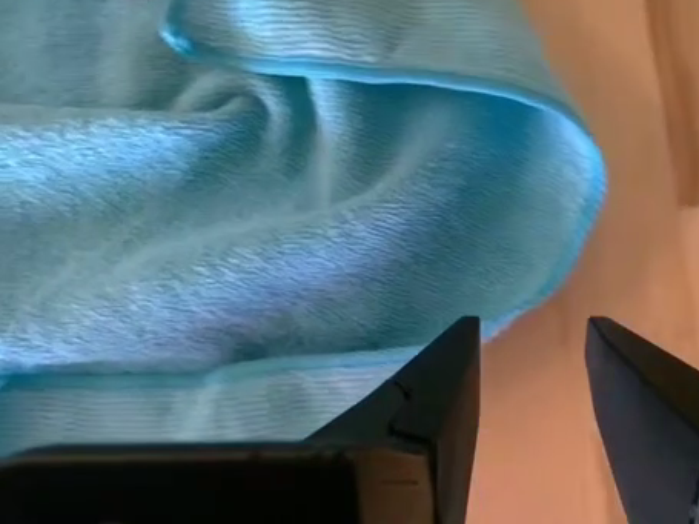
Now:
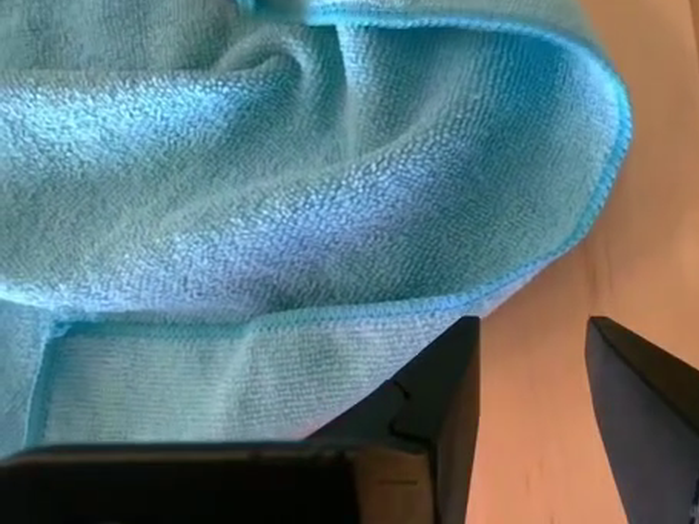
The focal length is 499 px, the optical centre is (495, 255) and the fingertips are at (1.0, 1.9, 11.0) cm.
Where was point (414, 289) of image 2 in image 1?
[388, 336]
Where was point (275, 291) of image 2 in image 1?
[242, 340]
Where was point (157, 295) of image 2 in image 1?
[109, 347]
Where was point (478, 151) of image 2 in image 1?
[454, 199]
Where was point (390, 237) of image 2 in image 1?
[364, 284]
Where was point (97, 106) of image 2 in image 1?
[43, 145]
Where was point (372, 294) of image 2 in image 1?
[344, 342]
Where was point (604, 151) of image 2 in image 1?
[578, 202]
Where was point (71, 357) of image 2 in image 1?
[5, 412]
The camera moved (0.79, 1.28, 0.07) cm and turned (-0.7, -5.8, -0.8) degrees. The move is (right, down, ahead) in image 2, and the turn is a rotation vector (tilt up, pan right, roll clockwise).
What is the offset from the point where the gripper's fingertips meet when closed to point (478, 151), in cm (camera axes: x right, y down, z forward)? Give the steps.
Match in image 1: (454, 199)
Lens distortion: small
With the camera's turn undone = (454, 199) rotated by (0.7, 5.8, 0.8) degrees = (505, 193)
Parallax in y = 193 - 151 = 42 px
Pixels from centre = 193 - 255 = -62 px
Depth = (focal length × move down - pixels from centre × move ahead) / parallax = (499 × 1.28 - (-62) × 0.07) / 42 = (638.72 - (-4.34)) / 42 = 643.06 / 42 = 15.3 cm
Right of the camera = (x - centre x) × depth / focal length = (478 - 495) × 15.3 / 499 = -0.5 cm
Down from the camera = (y - centre y) × depth / focal length = (151 - 255) × 15.3 / 499 = -3.2 cm
Offset = (right, down, depth) - fingertips = (-0.5, -3.2, 15.3) - (1.0, 1.9, 11.0) = (-1.5, -5.1, 4.3) cm
Between the fingers? no
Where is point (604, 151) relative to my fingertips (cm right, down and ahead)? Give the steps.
Match in image 1: (578, 202)
Lens distortion: small
With the camera's turn undone = (578, 202) rotated by (0.7, 5.8, 0.8) degrees = (632, 196)
Parallax in y = 196 - 151 = 45 px
Pixels from centre = 196 - 255 = -59 px
Depth = (focal length × move down - pixels from centre × move ahead) / parallax = (499 × 1.28 - (-59) × 0.07) / 45 = (638.72 - (-4.13)) / 45 = 642.85 / 45 = 14.3 cm
Right of the camera = (x - centre x) × depth / focal length = (604 - 495) × 14.3 / 499 = 3.1 cm
Down from the camera = (y - centre y) × depth / focal length = (151 - 255) × 14.3 / 499 = -3.0 cm
Offset = (right, down, depth) - fingertips = (3.1, -3.0, 14.3) - (1.0, 1.9, 11.0) = (2.1, -4.9, 3.3) cm
Between the fingers? no
